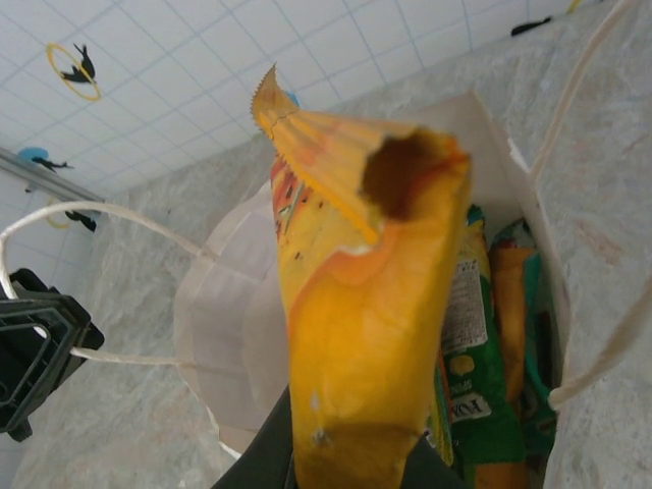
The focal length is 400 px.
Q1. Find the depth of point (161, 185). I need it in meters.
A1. 0.821 m.

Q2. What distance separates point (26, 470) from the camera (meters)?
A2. 0.679 m.

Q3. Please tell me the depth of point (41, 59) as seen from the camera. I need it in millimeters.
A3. 604 mm.

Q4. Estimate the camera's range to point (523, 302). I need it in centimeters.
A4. 24.2 cm.

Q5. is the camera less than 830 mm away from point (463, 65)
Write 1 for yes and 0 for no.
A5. 1

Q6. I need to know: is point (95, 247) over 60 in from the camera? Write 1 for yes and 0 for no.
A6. 0

